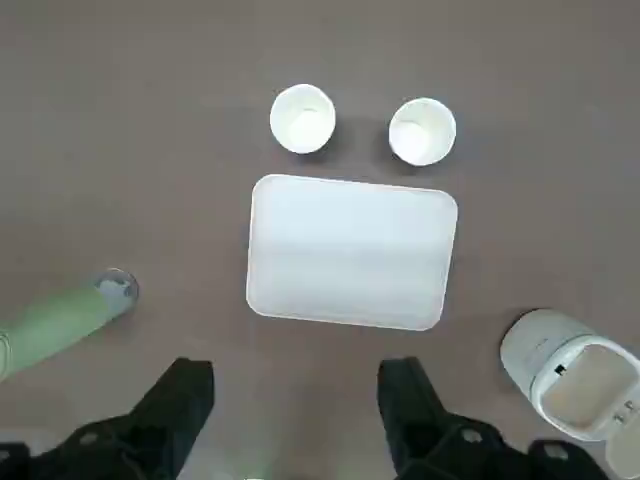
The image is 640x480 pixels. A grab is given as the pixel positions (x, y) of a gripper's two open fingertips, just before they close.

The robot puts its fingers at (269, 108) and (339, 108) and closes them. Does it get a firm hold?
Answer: Yes

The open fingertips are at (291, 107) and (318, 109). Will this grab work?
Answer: No

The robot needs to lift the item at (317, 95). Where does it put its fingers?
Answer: [[274, 139], [334, 101]]

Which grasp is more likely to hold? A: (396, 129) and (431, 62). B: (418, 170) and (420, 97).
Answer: B

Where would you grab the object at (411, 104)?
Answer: [[403, 100], [432, 167]]

